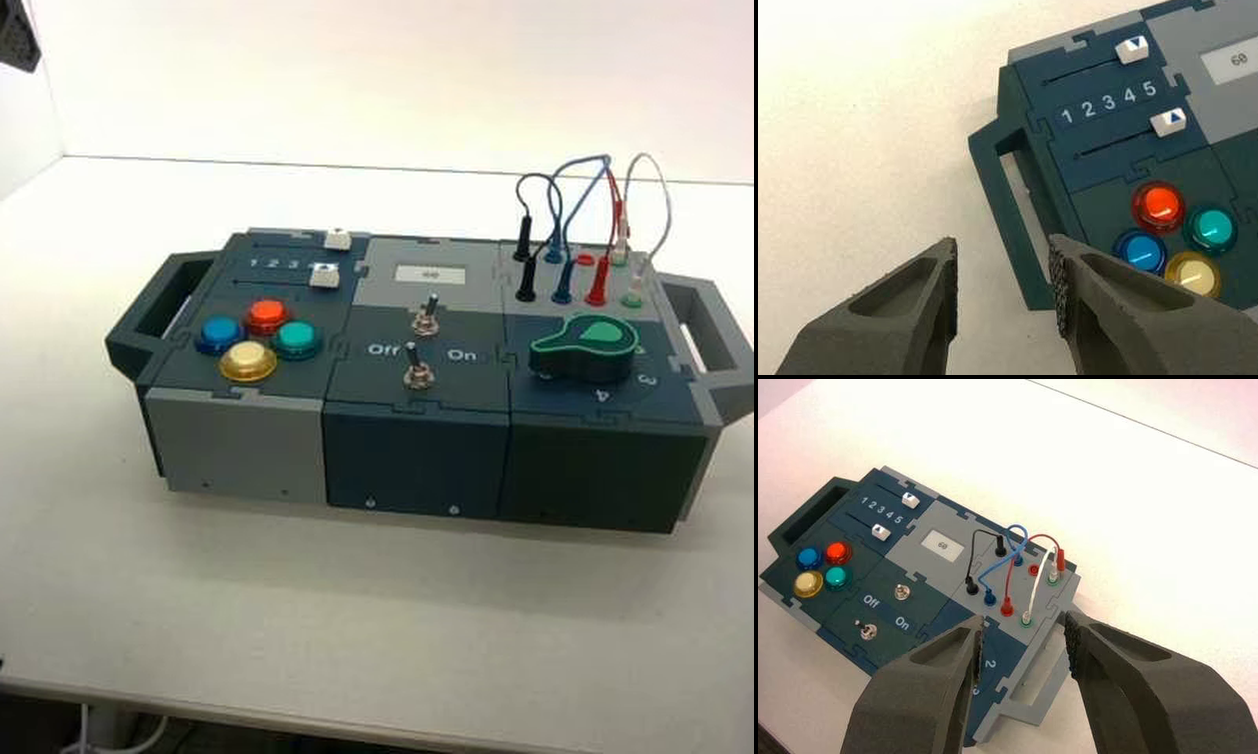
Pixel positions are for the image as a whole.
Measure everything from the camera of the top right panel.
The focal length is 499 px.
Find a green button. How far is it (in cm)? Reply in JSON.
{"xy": [1212, 228], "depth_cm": 29.5}
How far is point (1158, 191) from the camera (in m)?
0.303
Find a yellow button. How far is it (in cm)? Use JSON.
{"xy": [1192, 275], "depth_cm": 28.9}
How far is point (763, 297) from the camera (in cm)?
38.6
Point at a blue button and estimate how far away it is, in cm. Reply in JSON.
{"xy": [1141, 253], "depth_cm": 29.2}
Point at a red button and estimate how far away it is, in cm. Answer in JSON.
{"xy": [1159, 204], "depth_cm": 30.0}
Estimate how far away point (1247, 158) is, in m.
0.317
